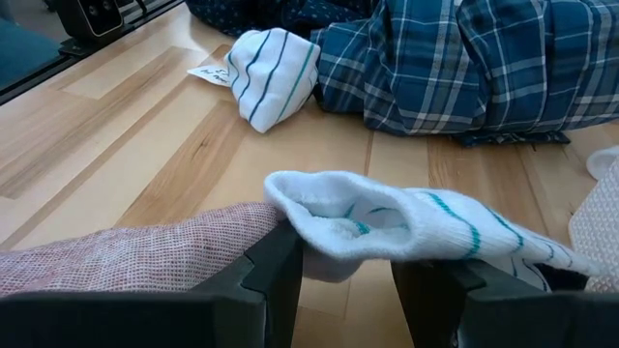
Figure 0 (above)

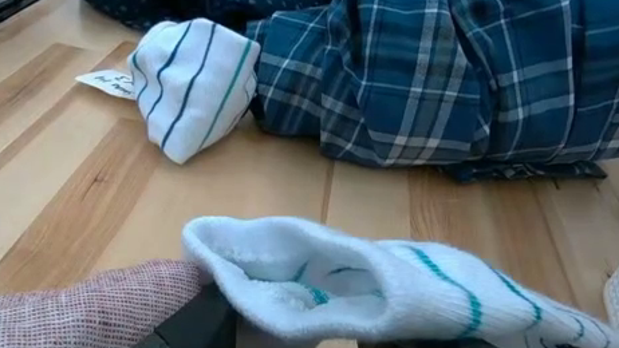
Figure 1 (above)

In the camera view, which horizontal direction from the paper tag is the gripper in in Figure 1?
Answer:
right
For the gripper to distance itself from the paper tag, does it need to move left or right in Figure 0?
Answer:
right
